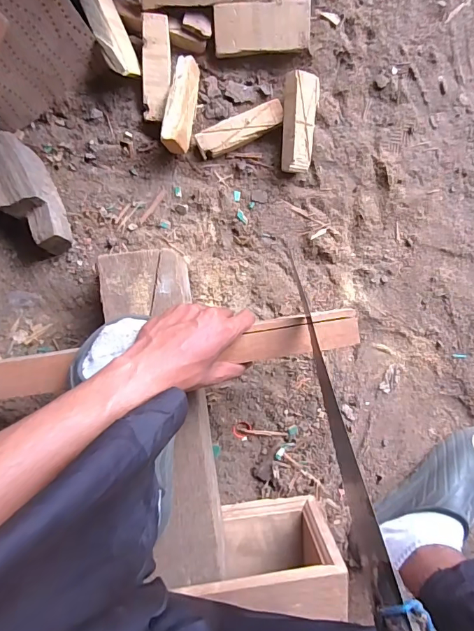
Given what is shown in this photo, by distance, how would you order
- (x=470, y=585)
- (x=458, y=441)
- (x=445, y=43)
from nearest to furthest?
(x=470, y=585), (x=445, y=43), (x=458, y=441)

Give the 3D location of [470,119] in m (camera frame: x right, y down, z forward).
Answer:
(0.347, -0.292, 0.570)

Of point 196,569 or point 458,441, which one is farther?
point 458,441

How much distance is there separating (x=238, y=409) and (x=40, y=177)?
0.421 meters

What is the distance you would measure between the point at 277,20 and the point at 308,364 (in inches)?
18.61

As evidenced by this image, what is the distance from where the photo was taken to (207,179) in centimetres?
56.0

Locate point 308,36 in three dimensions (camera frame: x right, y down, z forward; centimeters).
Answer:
(9.4, -36.6, 50.5)

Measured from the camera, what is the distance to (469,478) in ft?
1.963

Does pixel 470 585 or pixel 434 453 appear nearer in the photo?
pixel 470 585

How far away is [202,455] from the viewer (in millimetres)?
512

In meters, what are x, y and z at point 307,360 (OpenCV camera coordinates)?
(0.108, 0.067, 0.607)

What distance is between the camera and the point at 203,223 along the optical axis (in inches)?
22.49

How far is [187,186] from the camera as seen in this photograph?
1.845ft

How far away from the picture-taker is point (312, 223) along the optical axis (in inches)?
22.88

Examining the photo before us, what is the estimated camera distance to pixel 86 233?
563mm

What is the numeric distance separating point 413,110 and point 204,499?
0.608 m

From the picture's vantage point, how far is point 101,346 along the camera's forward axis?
418mm

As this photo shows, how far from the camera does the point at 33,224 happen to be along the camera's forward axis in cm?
51.1

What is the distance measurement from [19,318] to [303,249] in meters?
0.411

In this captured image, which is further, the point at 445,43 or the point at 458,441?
the point at 458,441

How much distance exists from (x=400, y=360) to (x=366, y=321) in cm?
8.6

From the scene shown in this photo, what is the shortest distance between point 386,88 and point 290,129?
0.166 metres

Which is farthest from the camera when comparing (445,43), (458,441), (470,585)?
(458,441)
